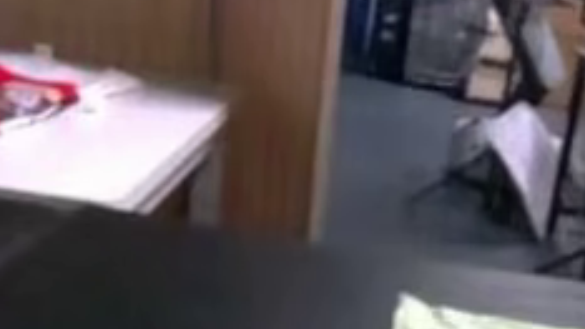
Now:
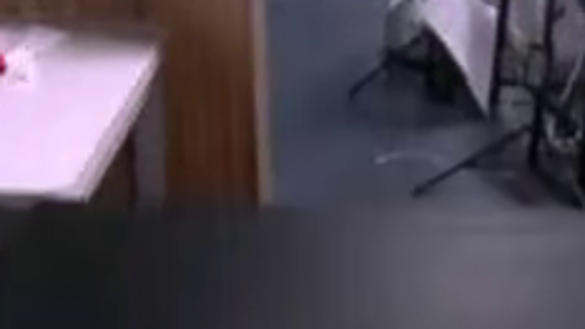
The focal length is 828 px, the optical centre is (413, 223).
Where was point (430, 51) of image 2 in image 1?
[492, 171]
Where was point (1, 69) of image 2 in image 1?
[73, 98]
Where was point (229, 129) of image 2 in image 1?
[286, 194]
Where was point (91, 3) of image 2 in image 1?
[171, 68]
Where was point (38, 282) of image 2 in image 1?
[69, 275]
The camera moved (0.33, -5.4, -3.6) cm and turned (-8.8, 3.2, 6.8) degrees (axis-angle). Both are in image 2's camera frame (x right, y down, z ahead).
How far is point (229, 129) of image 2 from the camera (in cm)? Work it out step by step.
Match in image 1: (286, 194)
Lens distortion: small
Corrected for the turn = (286, 194) rotated by (8.8, -3.2, -6.8) degrees = (225, 83)
Parallax in y = 83 - 129 = -46 px
Pixels from centre = 83 - 223 = -140 px
Depth = (focal length * move down - pixels from centre * move ahead) / parallax = (828 * (-5.4) - (-140) * (-3.6)) / (-46) = (-4471.2 - 504) / (-46) = -4975.2 / (-46) = 108.2 cm
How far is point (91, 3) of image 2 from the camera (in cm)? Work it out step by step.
Match in image 1: (171, 68)
Lens distortion: small
Corrected for the turn = (171, 68) rotated by (8.8, -3.2, -6.8) degrees = (84, -38)
Parallax in y = -38 - 3 = -41 px
Pixels from centre = -38 - 223 = -261 px
Depth = (focal length * move down - pixels from centre * move ahead) / parallax = (828 * (-5.4) - (-261) * (-3.6)) / (-41) = (-4471.2 - 939.6) / (-41) = -5410.8 / (-41) = 132.0 cm
